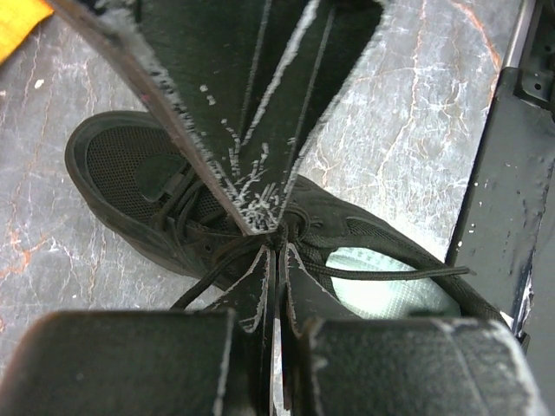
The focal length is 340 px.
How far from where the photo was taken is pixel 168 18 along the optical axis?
0.064m

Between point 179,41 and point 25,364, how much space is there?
2.39 inches

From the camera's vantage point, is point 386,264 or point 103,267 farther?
point 103,267

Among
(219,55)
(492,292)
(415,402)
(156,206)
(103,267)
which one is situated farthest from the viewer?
(492,292)

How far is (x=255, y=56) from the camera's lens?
82 millimetres

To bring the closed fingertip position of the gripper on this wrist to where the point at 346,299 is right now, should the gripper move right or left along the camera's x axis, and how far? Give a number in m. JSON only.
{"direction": "right", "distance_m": 0.039}

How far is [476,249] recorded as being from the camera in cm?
27.4

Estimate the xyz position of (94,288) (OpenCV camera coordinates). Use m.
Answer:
(-0.136, 0.057, 0.244)

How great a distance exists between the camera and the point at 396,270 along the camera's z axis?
19.0 cm

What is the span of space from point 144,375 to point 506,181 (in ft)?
1.076

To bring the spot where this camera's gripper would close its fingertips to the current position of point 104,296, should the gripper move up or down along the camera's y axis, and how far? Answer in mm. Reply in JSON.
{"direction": "down", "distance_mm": 45}

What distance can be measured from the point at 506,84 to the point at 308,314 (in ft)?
1.069

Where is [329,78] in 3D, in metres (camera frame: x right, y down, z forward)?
(0.013, -0.036, 0.094)

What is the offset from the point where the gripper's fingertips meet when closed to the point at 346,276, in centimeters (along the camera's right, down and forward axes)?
(3.3, 1.5, 1.8)

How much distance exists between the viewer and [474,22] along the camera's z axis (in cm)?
30.9

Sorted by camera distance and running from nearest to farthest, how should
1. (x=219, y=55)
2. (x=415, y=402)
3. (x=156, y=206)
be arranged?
(x=415, y=402) < (x=219, y=55) < (x=156, y=206)

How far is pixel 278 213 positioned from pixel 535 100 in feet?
0.984

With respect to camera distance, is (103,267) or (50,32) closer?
(103,267)

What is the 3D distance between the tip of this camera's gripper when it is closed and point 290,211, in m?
0.022

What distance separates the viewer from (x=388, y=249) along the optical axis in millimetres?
184

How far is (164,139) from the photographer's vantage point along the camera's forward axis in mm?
202

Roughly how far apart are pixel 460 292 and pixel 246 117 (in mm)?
168

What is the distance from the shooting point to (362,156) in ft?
0.913

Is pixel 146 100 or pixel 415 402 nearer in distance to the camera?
pixel 415 402

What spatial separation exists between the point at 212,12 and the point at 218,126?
25 millimetres

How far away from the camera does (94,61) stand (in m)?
0.270

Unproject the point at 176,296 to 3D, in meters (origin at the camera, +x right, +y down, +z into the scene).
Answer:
(-0.078, 0.064, 0.248)
